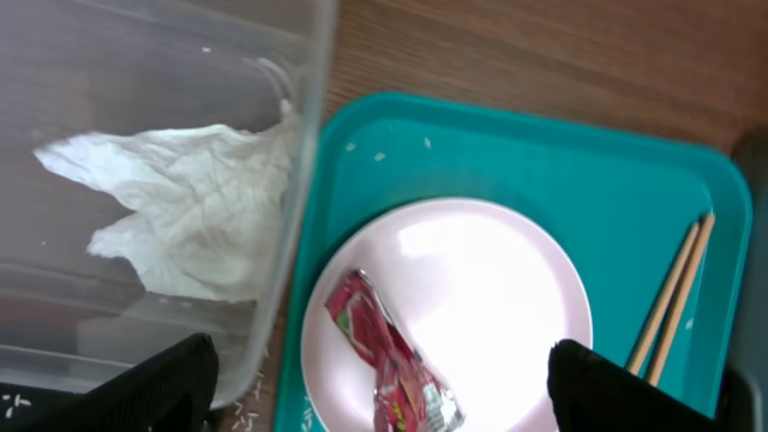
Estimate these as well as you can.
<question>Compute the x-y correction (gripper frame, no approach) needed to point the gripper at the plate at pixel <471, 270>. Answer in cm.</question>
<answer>right 6 cm; down 7 cm</answer>
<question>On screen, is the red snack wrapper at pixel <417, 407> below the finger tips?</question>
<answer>yes</answer>
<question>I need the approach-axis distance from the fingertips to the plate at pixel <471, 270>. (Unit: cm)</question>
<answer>15 cm</answer>
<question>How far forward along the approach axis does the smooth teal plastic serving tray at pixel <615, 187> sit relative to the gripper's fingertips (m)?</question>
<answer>0.19 m</answer>
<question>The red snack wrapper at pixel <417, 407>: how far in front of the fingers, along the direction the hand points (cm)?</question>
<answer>9 cm</answer>
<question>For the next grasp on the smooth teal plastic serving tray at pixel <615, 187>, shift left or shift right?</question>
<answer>right</answer>
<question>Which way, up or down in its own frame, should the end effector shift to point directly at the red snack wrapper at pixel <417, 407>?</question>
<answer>down</answer>
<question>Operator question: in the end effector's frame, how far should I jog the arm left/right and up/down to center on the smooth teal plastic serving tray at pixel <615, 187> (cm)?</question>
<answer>right 16 cm; down 3 cm</answer>
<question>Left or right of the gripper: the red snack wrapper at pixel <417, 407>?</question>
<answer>right</answer>
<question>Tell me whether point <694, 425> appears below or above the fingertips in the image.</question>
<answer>below</answer>
